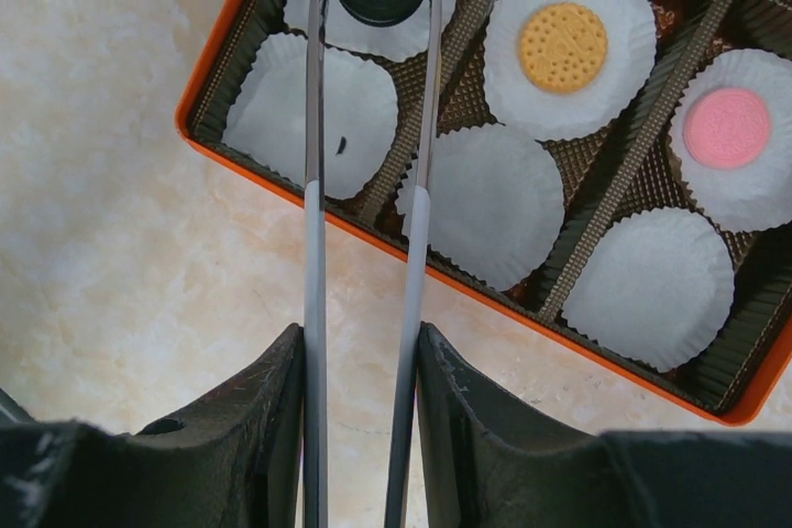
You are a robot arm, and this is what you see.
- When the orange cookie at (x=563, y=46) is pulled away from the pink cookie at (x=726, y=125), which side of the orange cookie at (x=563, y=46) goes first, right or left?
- left
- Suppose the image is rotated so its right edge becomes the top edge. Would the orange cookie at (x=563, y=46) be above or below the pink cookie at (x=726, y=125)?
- below
